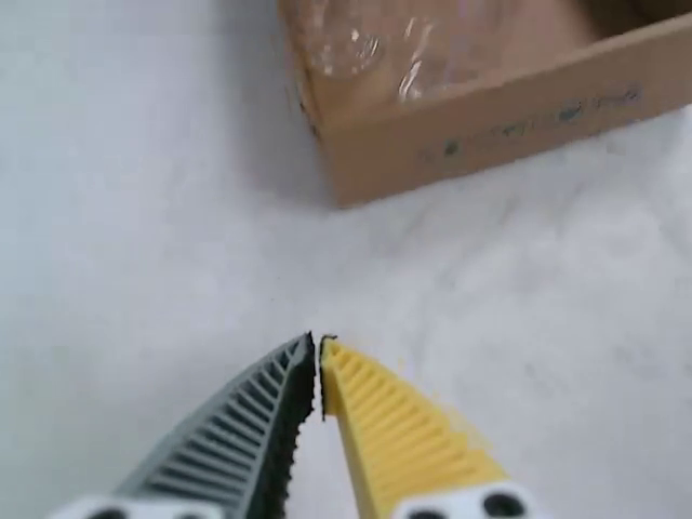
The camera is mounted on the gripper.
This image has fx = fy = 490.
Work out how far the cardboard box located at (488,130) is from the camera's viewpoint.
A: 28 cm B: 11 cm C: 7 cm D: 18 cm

D

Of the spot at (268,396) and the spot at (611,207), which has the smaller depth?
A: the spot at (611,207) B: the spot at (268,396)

B

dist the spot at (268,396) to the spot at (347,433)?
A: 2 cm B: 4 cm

A

